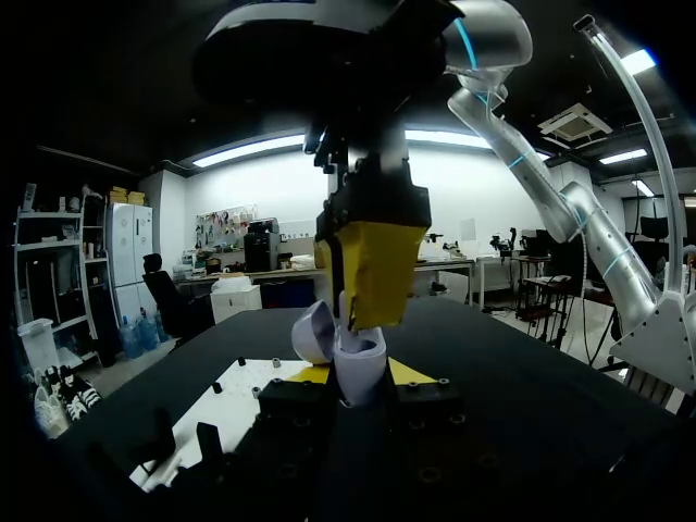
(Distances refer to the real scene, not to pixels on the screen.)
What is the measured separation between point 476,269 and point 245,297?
9.439ft

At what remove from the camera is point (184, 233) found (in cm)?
298.1

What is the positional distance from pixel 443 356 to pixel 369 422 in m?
0.17

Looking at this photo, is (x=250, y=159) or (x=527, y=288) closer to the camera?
(x=527, y=288)

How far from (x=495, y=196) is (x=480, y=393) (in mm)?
3759

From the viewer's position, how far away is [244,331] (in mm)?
477

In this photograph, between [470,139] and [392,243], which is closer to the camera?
[392,243]

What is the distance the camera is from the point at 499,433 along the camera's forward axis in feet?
0.47

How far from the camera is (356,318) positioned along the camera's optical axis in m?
0.08

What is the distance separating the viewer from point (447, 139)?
2.78 m

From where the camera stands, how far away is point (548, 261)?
6.346ft

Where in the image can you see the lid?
(310, 332)

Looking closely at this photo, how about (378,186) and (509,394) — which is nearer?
(378,186)

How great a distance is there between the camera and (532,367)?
23.6cm

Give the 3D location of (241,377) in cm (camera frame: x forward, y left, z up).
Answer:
(26.2, 16.9, -14.3)

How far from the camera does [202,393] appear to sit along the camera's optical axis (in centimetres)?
22.0

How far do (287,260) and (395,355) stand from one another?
8.710ft

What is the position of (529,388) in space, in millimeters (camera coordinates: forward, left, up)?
(195, -196, -136)
